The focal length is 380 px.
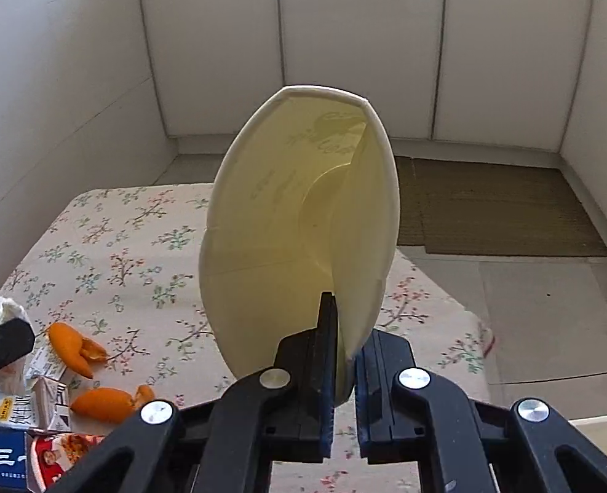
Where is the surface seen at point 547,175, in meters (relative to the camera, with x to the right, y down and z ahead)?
(0.727, -0.202, 0.955)

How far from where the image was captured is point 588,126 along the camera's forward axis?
2.379ft

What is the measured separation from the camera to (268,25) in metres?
0.830

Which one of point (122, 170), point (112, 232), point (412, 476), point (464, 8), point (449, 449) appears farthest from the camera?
point (122, 170)

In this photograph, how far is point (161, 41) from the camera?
894 mm

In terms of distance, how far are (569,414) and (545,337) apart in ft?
0.544

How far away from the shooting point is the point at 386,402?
76mm

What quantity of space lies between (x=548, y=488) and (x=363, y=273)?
6.3cm

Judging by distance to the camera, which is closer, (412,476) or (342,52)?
(412,476)

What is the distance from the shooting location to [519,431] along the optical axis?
5.9 cm

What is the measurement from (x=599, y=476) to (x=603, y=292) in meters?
0.844

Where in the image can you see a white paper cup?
[289, 236]

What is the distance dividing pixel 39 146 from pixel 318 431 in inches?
31.46

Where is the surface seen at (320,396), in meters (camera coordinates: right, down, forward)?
(0.003, 0.032, 0.077)

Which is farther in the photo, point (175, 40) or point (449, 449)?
point (175, 40)

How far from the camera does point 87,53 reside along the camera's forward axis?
2.265 ft

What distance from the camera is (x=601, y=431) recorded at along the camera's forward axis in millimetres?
238

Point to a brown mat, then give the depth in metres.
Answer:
(499, 206), 0.878 metres

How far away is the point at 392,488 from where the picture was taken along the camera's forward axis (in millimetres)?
242
